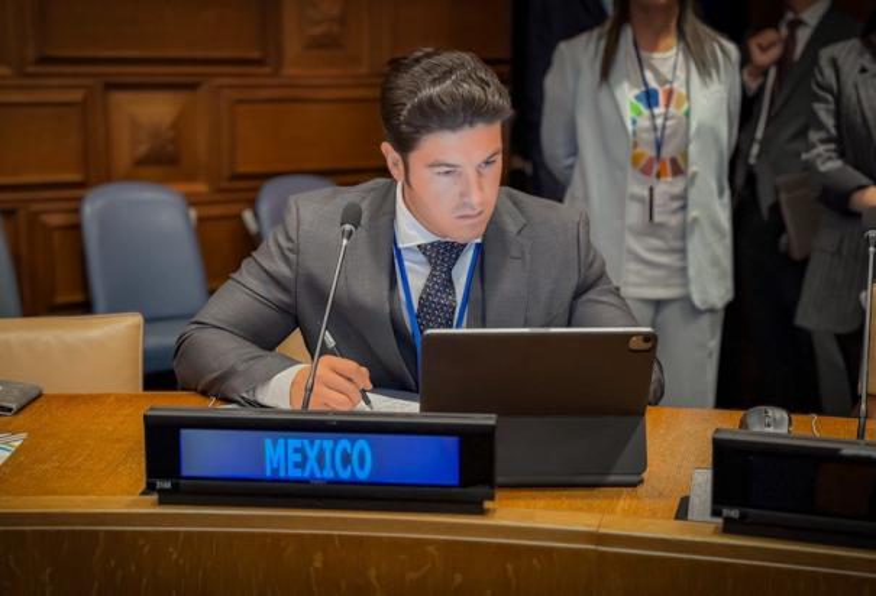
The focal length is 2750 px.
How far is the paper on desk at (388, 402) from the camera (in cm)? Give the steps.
Edges: (360, 402), (419, 404)
Actual size ≈ 9.5 cm
Size in pixels = √((419 − 360)² + (404 − 402)²) = 59 px
Depth = focal length × actual size ÷ size in pixels = 2750 × 9.5 ÷ 59 = 442.8 cm
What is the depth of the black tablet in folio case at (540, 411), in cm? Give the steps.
Edges: (419, 401), (648, 401)
Actual size ≈ 32.3 cm
Size in pixels = 648 − 419 = 229 px
Depth = focal length × actual size ÷ size in pixels = 2750 × 32.3 ÷ 229 = 387.9 cm
